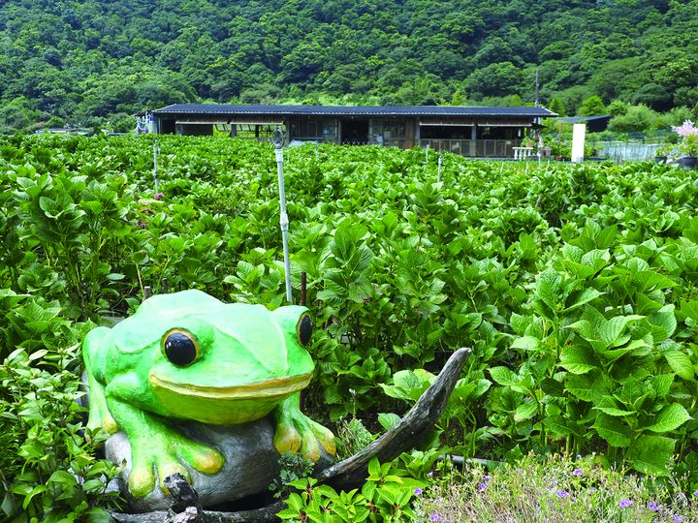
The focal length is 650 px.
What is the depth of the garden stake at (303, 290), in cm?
304.5
